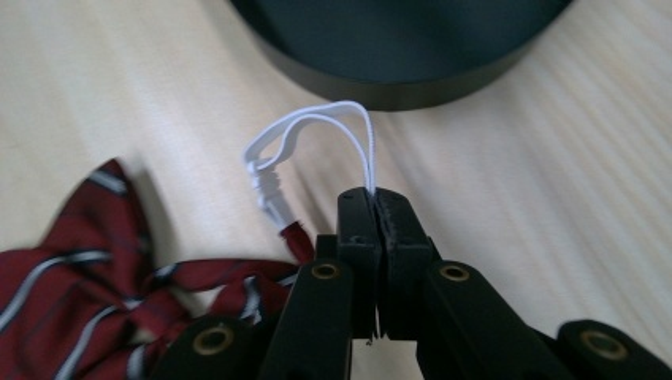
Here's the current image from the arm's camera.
Question: Checking: how far is the surface at x=566, y=296 from my camera right now?
(A) 13.5 centimetres
(B) 28.1 centimetres
(C) 40.7 centimetres
(D) 19.5 centimetres
Answer: (A) 13.5 centimetres

Question: Find the distance between the surface at x=322, y=311 and the camera.
(A) 6.0 centimetres
(B) 3.8 centimetres
Answer: (A) 6.0 centimetres

Question: What distance separates the surface at x=379, y=352 from the camera?
(A) 8.6 centimetres
(B) 13.7 centimetres
Answer: (B) 13.7 centimetres

Question: Distance of the surface at x=322, y=311 relative to the surface at x=370, y=89?
(A) 14.8 centimetres
(B) 9.1 centimetres
Answer: (B) 9.1 centimetres

